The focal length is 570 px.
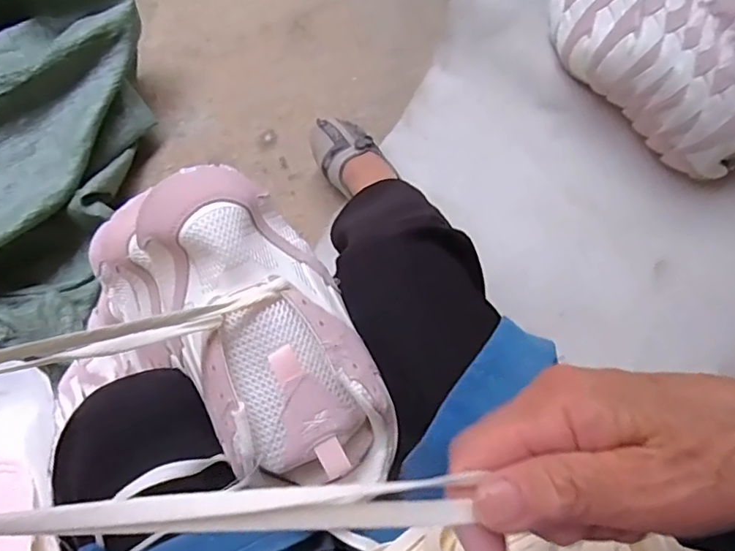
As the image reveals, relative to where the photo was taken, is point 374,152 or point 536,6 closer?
point 374,152

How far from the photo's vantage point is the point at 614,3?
838mm

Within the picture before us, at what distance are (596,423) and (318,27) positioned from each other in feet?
3.094

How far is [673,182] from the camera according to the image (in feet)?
2.928

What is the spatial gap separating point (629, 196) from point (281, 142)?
544 millimetres

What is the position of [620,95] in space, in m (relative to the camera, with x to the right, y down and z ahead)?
(0.359, -0.257, 0.841)

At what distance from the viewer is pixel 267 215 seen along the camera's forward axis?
39.1 centimetres

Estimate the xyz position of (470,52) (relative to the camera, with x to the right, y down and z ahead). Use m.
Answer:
(0.168, -0.367, 0.952)

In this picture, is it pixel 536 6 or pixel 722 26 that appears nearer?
pixel 722 26

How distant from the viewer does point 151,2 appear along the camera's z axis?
101.2cm

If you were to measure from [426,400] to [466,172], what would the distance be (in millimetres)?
603

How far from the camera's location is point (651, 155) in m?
0.887

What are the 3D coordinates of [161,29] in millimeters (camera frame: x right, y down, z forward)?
(-368, -439, 995)

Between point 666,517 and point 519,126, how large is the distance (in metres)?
0.811

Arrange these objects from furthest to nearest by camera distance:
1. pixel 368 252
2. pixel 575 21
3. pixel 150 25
pixel 150 25
pixel 575 21
pixel 368 252

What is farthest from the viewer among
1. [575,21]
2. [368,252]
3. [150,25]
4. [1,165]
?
[150,25]

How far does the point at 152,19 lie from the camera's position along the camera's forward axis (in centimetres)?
100.0

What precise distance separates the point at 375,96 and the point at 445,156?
0.150 m

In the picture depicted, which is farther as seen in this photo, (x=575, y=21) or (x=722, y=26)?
(x=575, y=21)

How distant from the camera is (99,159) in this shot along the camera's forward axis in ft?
2.648

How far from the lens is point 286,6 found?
3.429 ft

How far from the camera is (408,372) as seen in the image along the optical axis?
1.246 ft

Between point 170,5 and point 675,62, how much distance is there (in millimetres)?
826
